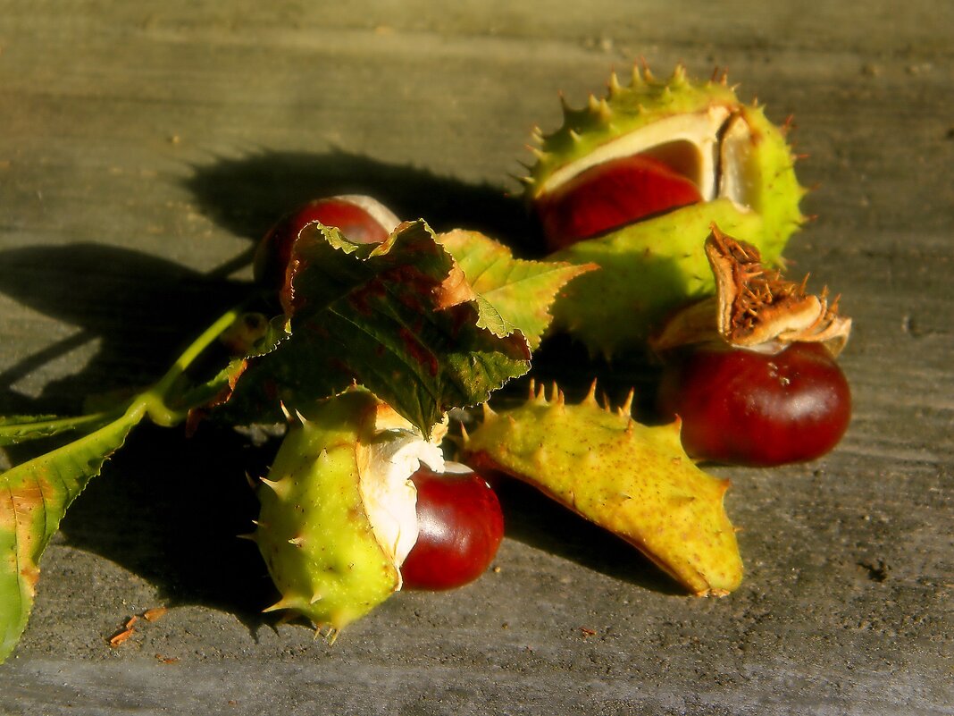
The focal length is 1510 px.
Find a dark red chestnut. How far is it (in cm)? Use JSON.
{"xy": [757, 404], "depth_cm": 26.4}
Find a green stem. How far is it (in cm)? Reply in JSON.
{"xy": [179, 369], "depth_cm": 26.1}
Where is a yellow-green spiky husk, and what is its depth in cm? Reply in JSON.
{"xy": [672, 236], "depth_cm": 27.1}
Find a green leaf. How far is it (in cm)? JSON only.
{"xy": [389, 327], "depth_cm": 24.4}
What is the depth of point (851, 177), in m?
0.334
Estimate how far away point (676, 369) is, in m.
0.275
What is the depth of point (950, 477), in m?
0.285
